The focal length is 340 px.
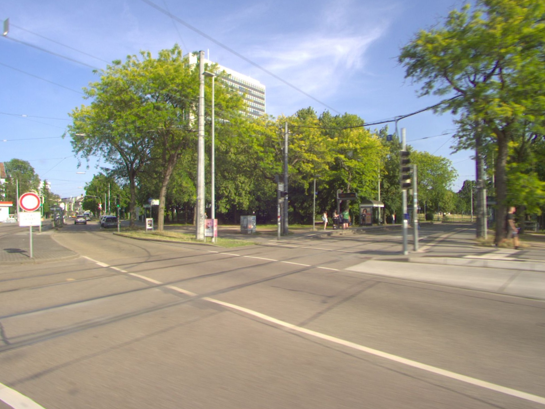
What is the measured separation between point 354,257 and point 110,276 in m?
8.26

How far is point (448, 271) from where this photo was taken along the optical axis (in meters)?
9.39

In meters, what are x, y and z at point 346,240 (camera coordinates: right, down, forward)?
(4.79, 2.24, 22.31)

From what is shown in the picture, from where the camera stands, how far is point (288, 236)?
24.8 meters

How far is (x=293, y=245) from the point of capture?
17.7 m

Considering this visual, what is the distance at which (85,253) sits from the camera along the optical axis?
527 inches

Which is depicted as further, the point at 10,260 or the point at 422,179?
the point at 422,179

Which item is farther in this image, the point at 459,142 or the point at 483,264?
the point at 459,142

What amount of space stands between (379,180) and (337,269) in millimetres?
32106

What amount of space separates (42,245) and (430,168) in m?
63.7

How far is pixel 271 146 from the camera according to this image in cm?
2955

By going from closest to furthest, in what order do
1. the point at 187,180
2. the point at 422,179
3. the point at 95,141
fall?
the point at 187,180 < the point at 95,141 < the point at 422,179

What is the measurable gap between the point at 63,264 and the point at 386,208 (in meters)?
44.0

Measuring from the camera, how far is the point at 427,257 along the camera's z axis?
1131 cm

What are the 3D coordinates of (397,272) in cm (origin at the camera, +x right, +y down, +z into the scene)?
(338, 176, 937)

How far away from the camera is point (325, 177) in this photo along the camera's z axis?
38.9 metres

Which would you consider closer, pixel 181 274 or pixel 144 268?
pixel 181 274

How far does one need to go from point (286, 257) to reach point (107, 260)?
627 centimetres

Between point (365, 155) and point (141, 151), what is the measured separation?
27565 millimetres

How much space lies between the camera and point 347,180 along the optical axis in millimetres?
39132

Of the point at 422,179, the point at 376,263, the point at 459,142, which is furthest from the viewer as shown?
the point at 422,179

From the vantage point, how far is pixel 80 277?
805 cm

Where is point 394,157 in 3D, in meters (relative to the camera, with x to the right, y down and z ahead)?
(16.21, -5.96, 46.62)
